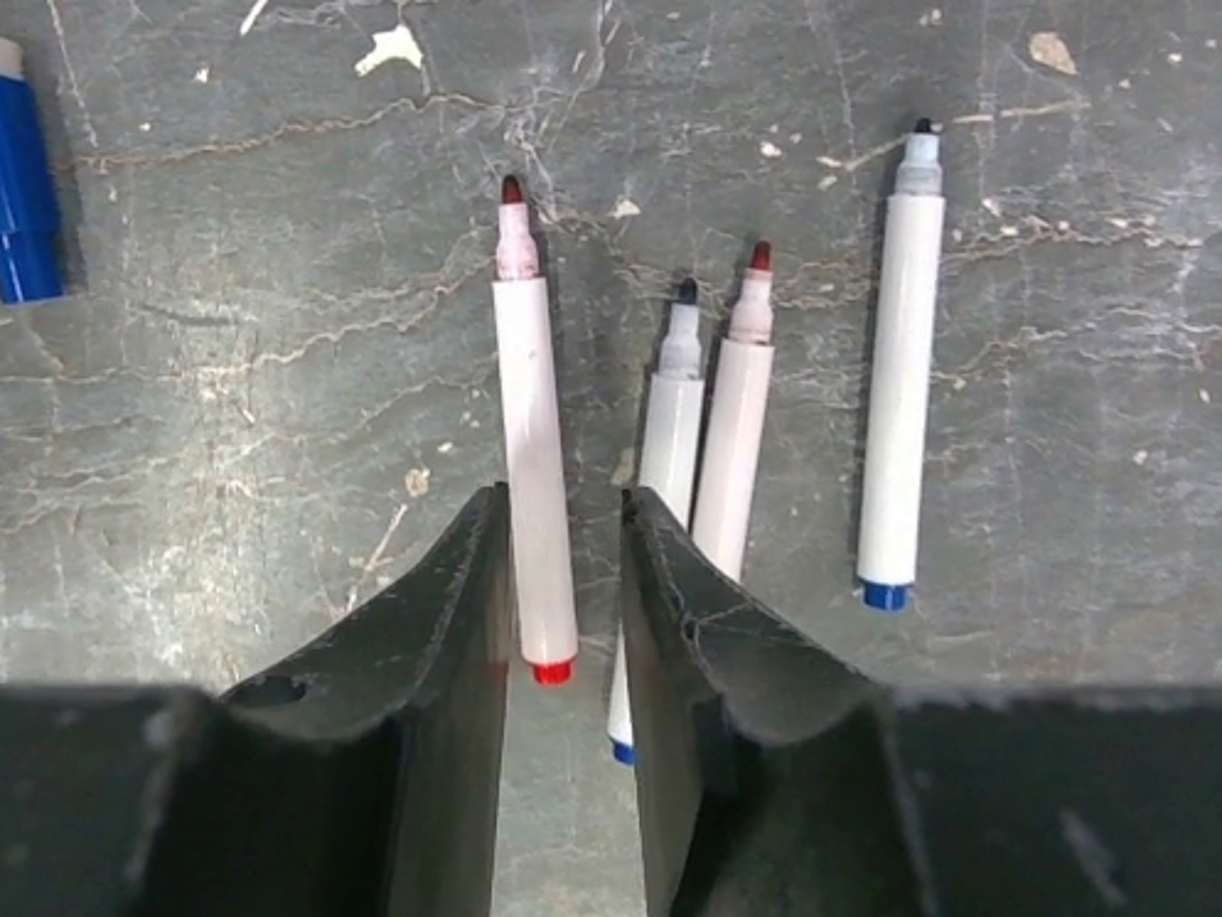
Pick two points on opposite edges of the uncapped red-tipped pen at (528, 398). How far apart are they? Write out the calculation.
True span: about 8.9 cm
Endpoints: (512, 178), (551, 685)
Span in the image = sqrt((551 - 512)^2 + (685 - 178)^2) = 508 px
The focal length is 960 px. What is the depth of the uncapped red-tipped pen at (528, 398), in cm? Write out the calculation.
Depth = focal length * true span / span in the image = 960 * 8.9 / 508 = 16.8 cm
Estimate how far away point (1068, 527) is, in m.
0.178
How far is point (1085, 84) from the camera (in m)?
0.163
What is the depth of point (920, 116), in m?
0.163
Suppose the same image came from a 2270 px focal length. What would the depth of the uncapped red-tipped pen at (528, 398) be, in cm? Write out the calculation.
Depth = focal length * true span / span in the image = 2270 * 8.9 / 508 = 39.8 cm
